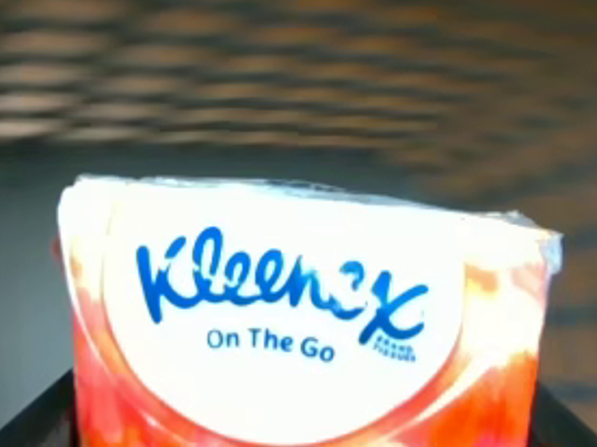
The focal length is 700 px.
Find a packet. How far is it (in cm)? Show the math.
Position in the image: (310, 316)
Edges: (76, 353), (537, 353)
Apparent span = 537 − 76 = 461 px
Physical span ≈ 4.7 cm
Depth = focal length × physical span / apparent span = 700 × 4.7 / 461 = 7.1 cm
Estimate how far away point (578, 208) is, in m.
0.33
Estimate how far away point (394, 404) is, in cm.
6.9
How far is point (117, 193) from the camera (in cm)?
7.2
